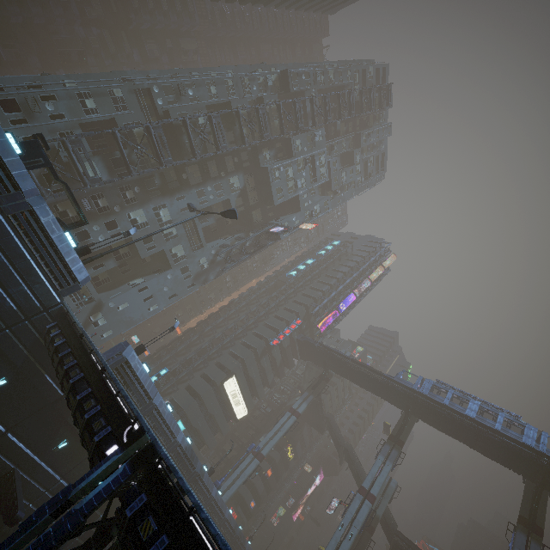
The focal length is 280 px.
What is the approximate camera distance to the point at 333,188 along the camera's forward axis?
186 feet

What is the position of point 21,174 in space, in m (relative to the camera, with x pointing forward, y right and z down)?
(15.23, -14.06, -5.54)

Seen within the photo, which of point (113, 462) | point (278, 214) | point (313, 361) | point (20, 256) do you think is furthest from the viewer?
point (313, 361)

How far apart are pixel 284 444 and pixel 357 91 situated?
78.1 metres

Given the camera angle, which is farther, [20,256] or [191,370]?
[191,370]

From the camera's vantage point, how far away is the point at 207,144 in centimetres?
3531

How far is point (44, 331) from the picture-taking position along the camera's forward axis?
16969 mm

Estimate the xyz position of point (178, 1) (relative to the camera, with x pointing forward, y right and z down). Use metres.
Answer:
(55.56, -19.53, -55.30)

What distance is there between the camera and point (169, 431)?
87.0 ft

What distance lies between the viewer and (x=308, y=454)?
72688 millimetres

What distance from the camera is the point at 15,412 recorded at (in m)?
17.2

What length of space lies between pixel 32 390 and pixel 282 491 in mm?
75276

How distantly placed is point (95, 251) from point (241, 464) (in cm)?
3756

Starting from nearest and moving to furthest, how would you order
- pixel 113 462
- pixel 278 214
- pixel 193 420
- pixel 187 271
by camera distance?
pixel 113 462
pixel 187 271
pixel 193 420
pixel 278 214

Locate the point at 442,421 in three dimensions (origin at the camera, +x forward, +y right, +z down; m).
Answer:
(39.69, 24.12, 21.15)

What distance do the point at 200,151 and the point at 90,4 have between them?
1673 inches

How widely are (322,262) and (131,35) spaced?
62.8 meters

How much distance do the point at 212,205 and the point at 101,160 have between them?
52.1 ft

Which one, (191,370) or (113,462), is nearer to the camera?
(113,462)

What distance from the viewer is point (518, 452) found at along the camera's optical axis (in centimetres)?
3338

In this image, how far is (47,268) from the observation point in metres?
16.8

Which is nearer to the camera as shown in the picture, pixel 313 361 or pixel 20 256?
pixel 20 256

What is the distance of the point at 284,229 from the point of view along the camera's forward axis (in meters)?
43.2
